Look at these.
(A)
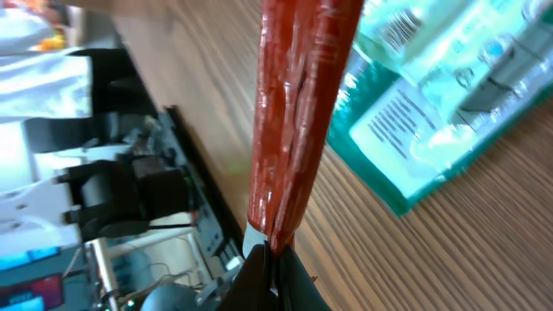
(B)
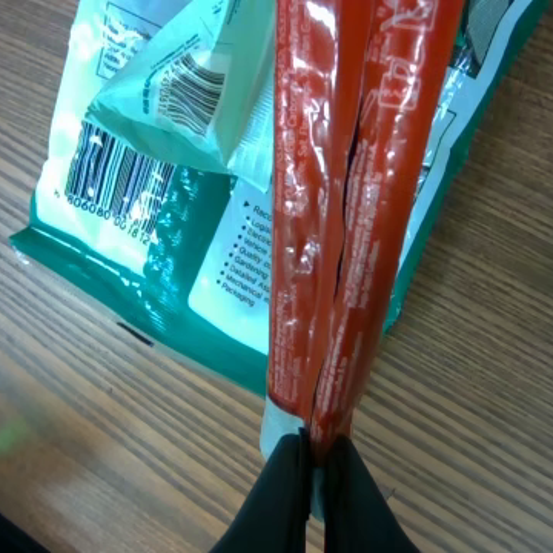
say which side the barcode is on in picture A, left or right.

right

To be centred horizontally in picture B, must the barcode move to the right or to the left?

right

